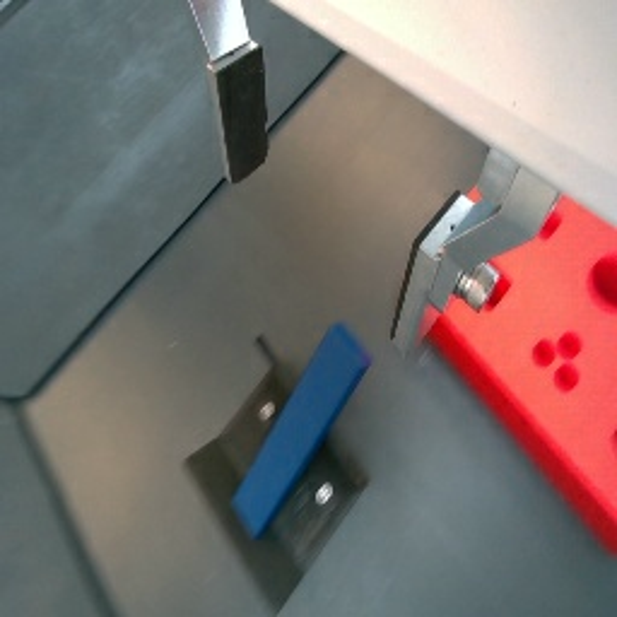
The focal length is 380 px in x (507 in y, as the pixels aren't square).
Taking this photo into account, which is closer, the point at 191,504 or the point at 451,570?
the point at 451,570

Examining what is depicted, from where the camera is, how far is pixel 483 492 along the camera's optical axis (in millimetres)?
320

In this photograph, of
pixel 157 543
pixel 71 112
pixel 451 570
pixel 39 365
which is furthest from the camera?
pixel 39 365

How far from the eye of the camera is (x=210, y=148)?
16.62 inches

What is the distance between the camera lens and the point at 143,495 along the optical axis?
1.172ft

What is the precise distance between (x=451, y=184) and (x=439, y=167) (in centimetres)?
2.0

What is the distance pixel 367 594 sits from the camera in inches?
12.29

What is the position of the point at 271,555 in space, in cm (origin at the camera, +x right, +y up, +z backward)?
(-2.5, -15.4, -31.0)

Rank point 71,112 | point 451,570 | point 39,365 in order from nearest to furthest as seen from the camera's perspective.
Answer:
point 451,570 < point 71,112 < point 39,365

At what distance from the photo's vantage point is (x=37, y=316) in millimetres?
386

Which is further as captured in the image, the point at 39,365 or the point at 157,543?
the point at 39,365

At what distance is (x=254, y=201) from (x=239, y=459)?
8.31 inches

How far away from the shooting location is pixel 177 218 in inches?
16.56

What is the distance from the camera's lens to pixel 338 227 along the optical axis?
1.326 feet

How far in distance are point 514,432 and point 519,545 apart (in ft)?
0.224

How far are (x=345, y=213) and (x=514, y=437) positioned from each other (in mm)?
228

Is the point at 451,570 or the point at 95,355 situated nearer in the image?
the point at 451,570

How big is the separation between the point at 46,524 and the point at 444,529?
361 mm

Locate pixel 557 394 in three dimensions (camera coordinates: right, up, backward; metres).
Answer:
(0.197, -0.049, -0.286)

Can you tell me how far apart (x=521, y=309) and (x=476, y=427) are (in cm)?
8.8

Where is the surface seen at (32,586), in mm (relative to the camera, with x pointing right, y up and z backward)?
(-229, -178, -318)

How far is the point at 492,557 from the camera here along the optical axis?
1.007ft

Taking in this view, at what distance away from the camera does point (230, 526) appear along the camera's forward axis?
308 millimetres
